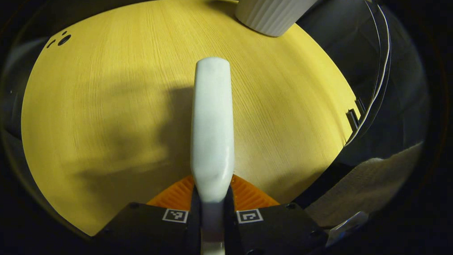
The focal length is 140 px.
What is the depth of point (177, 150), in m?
0.147
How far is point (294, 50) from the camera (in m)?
0.262
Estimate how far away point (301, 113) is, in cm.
20.2
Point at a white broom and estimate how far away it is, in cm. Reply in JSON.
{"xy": [212, 125], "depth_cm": 10.8}
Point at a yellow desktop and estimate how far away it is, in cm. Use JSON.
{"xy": [104, 93], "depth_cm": 14.7}
